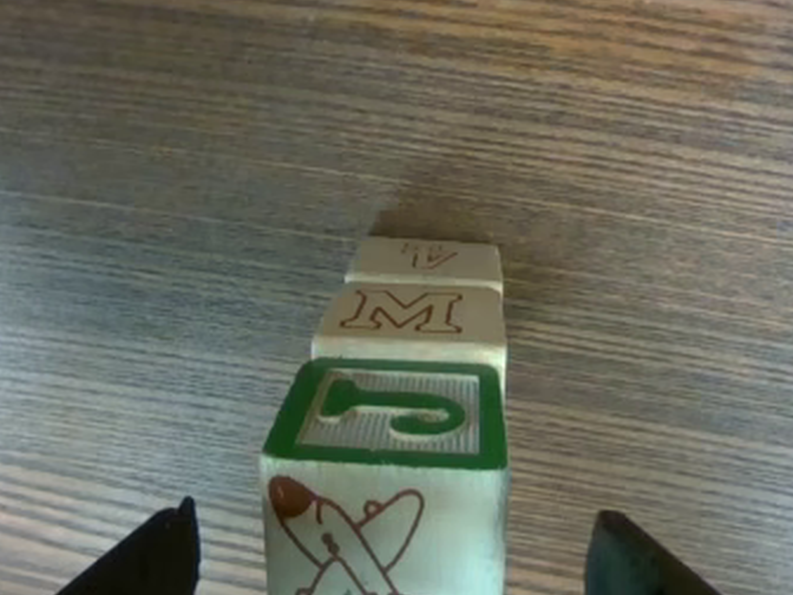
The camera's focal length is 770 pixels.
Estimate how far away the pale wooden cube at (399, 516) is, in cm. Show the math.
Physical span: about 2.7 cm
Opposite edges: (266, 511), (504, 521)
Apparent span = sqrt((504 - 266)^2 + (521 - 511)^2) = 238 px
Depth = focal length * physical span / apparent span = 770 * 2.7 / 238 = 8.7 cm
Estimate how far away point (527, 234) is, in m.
0.171
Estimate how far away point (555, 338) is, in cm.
17.7
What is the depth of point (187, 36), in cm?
16.6
